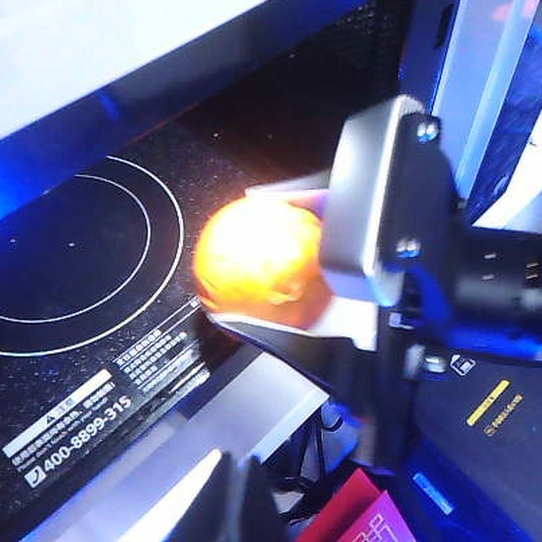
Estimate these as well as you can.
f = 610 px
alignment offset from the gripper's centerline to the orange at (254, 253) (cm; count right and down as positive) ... (-1.3, 7.0)
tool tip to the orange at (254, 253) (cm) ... 18.8
